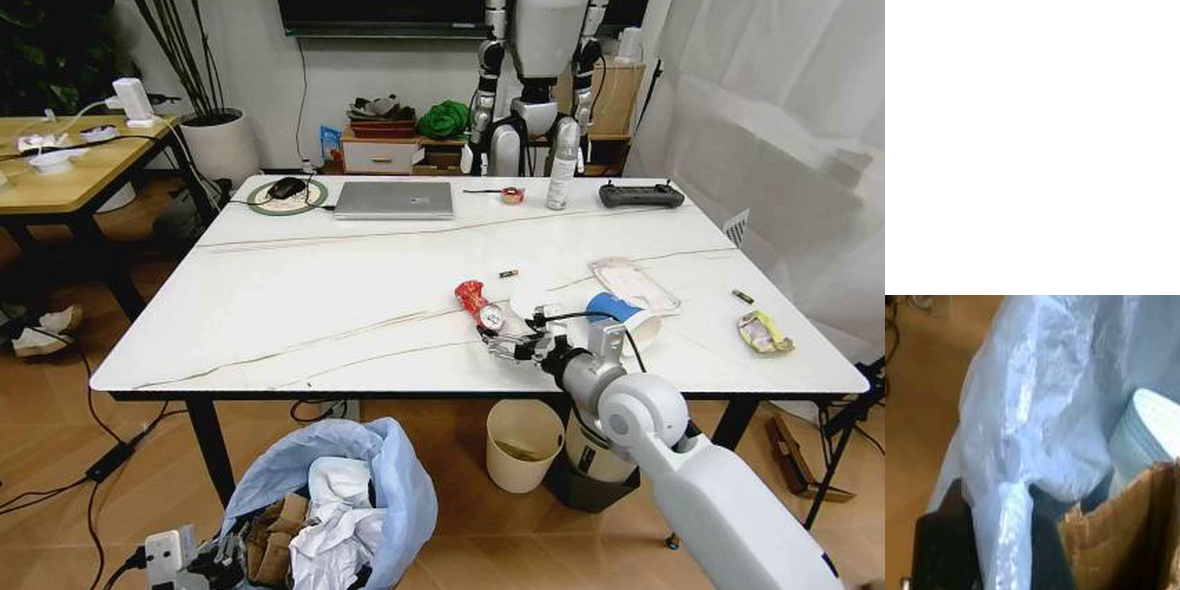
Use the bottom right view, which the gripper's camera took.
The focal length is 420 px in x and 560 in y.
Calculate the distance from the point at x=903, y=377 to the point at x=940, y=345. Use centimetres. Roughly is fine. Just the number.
18
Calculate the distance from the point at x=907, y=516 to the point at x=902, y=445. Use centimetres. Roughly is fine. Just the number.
16
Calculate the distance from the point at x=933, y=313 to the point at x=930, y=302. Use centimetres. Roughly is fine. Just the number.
3
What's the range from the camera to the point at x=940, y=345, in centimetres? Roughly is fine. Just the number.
126
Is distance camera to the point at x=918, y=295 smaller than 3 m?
yes
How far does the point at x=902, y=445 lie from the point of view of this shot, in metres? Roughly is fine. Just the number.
1.00
